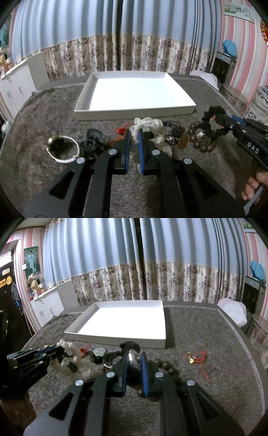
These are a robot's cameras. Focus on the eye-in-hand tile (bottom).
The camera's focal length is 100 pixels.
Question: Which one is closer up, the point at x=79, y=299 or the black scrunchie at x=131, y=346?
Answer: The black scrunchie at x=131, y=346

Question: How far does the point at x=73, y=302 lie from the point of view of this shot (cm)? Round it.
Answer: Around 126cm

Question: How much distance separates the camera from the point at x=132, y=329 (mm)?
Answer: Around 333mm

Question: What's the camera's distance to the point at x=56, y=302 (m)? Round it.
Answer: Around 1.04m

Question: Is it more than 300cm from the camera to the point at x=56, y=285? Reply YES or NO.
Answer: NO

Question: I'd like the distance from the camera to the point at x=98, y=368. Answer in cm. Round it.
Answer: Around 22cm

